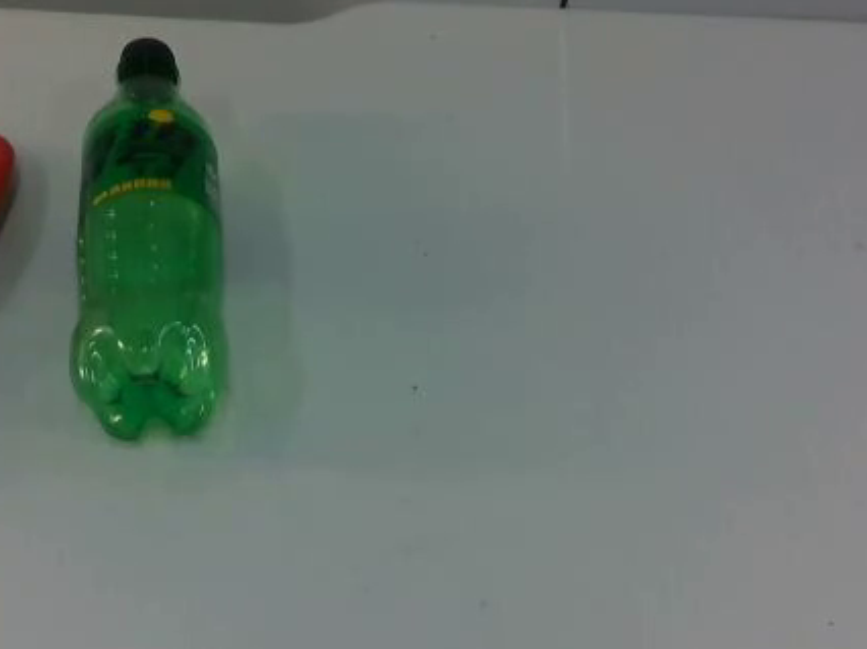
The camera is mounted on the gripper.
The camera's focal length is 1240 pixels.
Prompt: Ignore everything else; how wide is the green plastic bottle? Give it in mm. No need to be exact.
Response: Around 60 mm.

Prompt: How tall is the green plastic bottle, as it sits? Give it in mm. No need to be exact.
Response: Around 60 mm.

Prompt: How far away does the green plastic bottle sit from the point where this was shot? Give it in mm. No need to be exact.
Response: Around 478 mm.

